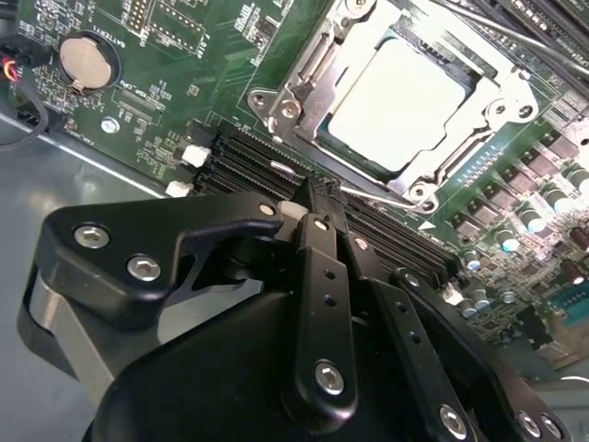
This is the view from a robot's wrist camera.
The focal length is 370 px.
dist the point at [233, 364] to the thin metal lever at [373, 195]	0.13m.
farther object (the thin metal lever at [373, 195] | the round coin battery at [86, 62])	The thin metal lever.
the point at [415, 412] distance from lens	0.07m.
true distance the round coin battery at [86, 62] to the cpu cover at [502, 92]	0.16m.
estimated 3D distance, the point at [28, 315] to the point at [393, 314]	0.08m.
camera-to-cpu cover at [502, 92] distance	0.14m.
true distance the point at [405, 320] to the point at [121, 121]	0.15m.
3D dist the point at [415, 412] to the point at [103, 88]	0.16m.
